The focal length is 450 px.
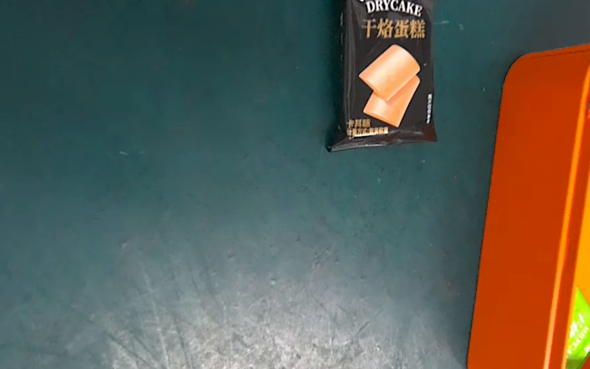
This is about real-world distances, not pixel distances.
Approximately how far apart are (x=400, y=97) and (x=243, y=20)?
72 mm

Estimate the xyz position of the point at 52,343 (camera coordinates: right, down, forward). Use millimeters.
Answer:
(-90, 56, 183)

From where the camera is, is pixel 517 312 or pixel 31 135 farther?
pixel 517 312

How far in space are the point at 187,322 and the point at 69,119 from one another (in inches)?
3.42

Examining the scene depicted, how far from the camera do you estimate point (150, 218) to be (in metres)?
0.186

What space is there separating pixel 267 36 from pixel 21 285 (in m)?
0.128

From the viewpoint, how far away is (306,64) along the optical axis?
19.4cm

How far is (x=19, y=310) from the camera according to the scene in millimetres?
179

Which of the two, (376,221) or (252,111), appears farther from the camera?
(376,221)

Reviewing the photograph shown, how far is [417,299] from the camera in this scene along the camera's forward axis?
22.2 centimetres

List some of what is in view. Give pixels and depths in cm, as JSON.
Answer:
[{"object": "lone black packet", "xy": [382, 54], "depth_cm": 18.5}]

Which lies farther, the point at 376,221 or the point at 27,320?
the point at 376,221

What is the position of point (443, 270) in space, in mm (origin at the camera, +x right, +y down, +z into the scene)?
(78, 42, 224)

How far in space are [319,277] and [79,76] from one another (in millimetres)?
122

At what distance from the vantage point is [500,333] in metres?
0.212

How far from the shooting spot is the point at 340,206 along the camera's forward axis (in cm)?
20.6

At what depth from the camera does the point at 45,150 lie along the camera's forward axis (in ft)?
0.574

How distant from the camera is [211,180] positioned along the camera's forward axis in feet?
0.623
